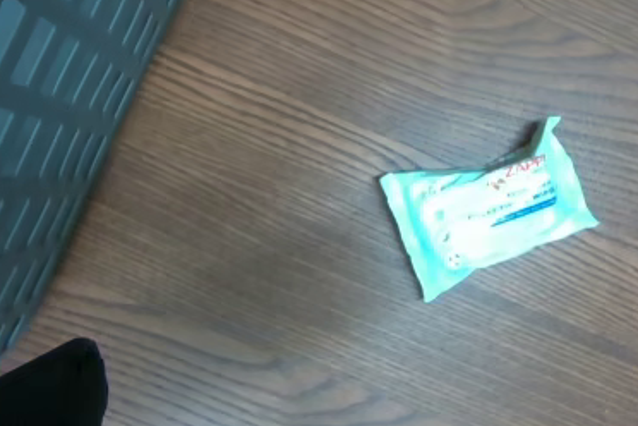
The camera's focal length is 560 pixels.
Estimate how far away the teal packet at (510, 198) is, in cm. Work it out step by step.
True size ~ 12.2 cm
Opposite edges: (403, 239), (575, 174)
Size in the image = sqrt((575 - 403)**2 + (239 - 174)**2) = 184 px
Distance = focal length * true size / size in the image = 560 * 12.2 / 184 = 37.1 cm
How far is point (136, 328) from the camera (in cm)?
35.6
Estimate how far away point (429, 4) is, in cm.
38.4
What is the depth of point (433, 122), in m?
0.380
